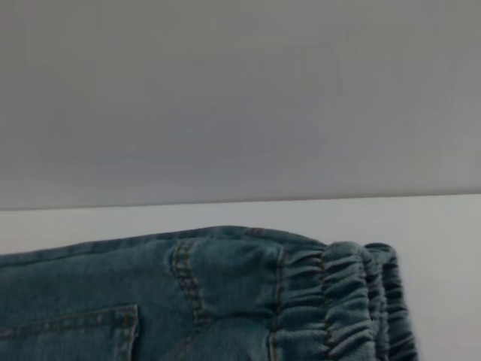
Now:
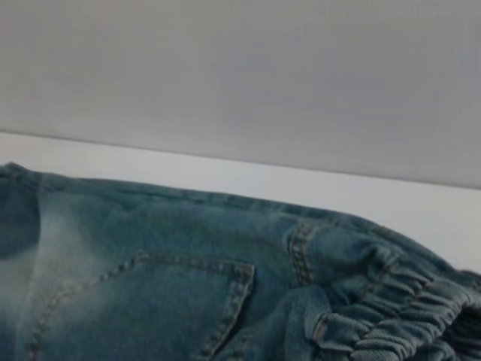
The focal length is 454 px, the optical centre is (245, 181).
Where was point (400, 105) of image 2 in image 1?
[228, 126]
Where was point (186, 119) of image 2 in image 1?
[22, 165]
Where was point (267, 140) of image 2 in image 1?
[113, 176]
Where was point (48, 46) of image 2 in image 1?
out of view
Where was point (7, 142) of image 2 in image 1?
out of view
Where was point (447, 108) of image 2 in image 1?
[271, 124]
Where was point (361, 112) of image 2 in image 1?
[196, 137]
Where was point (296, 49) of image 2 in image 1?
[115, 81]
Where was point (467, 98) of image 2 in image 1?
[285, 112]
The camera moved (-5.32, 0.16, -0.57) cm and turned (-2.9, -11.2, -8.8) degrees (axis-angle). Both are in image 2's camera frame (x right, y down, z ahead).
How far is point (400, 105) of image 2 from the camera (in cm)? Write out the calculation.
Match in image 1: (228, 126)
Lens distortion: small
Corrected for the turn = (228, 126) rotated by (2.9, 11.2, 8.8) degrees = (328, 107)
Shift in x = 328 - 400 = -72 px
Pixels from centre = 328 - 245 = 83 px
Depth = (focal length * move right - pixels from centre * move ahead) / shift = (454 * (-5.32) - 83 * (-0.57)) / (-72) = (-2415.28 - (-47.31)) / (-72) = -2367.97 / (-72) = 32.9 cm
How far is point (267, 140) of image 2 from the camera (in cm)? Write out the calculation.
Match in image 1: (113, 176)
Lens distortion: small
Corrected for the turn = (113, 176) rotated by (2.9, 11.2, 8.8) degrees = (209, 141)
Shift in x = 209 - 267 = -58 px
Pixels from centre = 209 - 245 = -36 px
Depth = (focal length * move right - pixels from centre * move ahead) / shift = (454 * (-5.32) - (-36) * (-0.57)) / (-58) = (-2415.28 - 20.52) / (-58) = -2435.8 / (-58) = 42.0 cm
